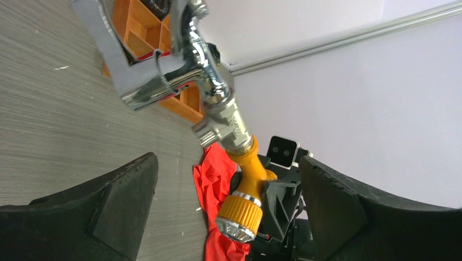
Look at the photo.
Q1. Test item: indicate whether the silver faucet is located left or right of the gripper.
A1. left

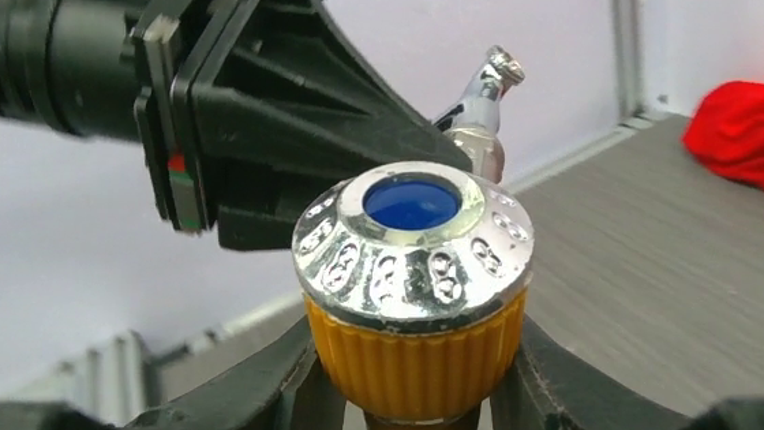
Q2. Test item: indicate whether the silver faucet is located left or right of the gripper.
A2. right

